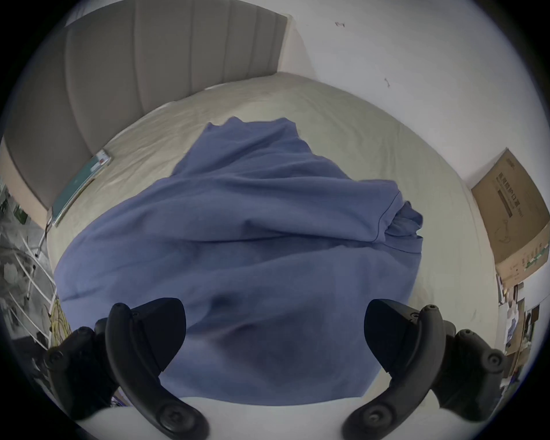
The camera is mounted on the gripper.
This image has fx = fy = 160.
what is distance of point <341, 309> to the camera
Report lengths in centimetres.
12.8
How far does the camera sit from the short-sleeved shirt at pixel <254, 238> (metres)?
0.157
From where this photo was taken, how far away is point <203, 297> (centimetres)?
11.8
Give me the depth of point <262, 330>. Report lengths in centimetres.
11.4
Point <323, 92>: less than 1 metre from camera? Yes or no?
yes
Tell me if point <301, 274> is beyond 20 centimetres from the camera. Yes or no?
no
